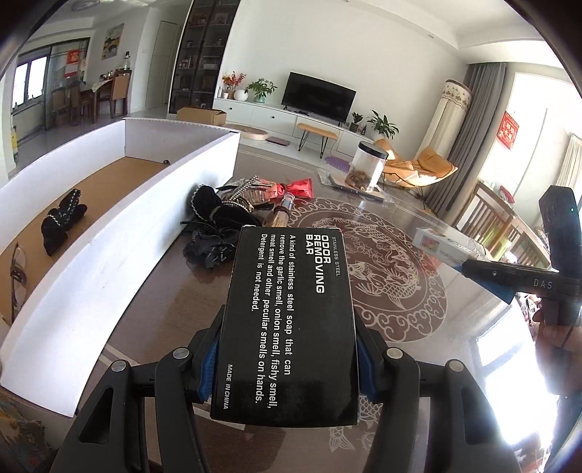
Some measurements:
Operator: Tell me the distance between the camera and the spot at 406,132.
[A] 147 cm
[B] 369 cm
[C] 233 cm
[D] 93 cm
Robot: [C]
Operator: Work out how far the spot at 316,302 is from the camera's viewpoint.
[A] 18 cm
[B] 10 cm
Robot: [B]
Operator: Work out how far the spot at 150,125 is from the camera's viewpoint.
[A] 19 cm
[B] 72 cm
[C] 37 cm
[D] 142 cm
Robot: [C]
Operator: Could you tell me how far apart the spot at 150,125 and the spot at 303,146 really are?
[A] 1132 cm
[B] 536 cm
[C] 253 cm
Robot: [C]
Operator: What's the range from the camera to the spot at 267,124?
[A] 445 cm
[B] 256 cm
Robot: [B]
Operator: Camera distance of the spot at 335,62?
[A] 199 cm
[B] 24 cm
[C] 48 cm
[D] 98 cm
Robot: [A]
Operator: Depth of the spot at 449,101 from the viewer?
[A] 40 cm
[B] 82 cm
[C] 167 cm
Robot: [C]
